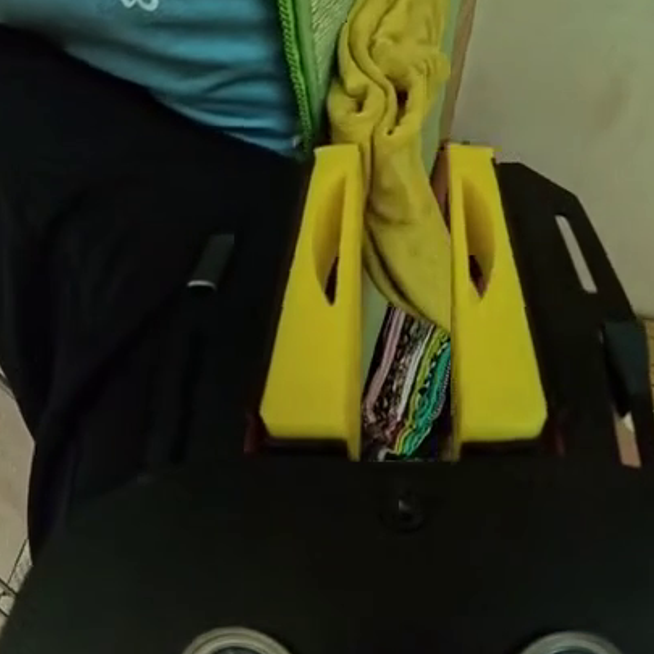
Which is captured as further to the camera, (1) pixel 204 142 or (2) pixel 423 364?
(2) pixel 423 364

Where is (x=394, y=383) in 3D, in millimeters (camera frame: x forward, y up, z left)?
(1948, -242, -276)

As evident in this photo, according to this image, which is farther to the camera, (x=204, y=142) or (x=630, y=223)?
(x=630, y=223)

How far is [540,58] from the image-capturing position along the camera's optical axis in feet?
5.678

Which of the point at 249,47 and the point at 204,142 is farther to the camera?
the point at 204,142

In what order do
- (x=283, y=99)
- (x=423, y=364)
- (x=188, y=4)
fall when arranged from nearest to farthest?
1. (x=188, y=4)
2. (x=283, y=99)
3. (x=423, y=364)

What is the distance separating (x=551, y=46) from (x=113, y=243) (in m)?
2.134

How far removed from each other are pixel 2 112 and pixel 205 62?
0.805ft

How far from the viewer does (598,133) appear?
6.357 feet

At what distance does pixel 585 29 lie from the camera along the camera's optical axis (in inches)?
58.86

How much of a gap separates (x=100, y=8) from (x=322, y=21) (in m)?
0.193

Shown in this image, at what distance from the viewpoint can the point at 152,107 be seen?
40.4 cm

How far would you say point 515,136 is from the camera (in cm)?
220.1

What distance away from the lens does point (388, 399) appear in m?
1.934

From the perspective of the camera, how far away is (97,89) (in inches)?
15.72

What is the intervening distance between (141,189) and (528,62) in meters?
2.125

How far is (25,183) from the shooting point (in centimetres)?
35.5

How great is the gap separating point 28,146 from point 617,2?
213.2 centimetres

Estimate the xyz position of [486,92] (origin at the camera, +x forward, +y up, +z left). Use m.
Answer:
(2.035, 1.183, -0.825)

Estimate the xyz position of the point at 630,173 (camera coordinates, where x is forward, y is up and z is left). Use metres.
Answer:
(2.060, 0.751, -1.683)

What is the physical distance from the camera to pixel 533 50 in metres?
1.707

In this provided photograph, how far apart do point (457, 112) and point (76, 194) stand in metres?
2.313

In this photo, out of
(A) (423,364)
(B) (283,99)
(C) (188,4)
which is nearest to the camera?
(C) (188,4)
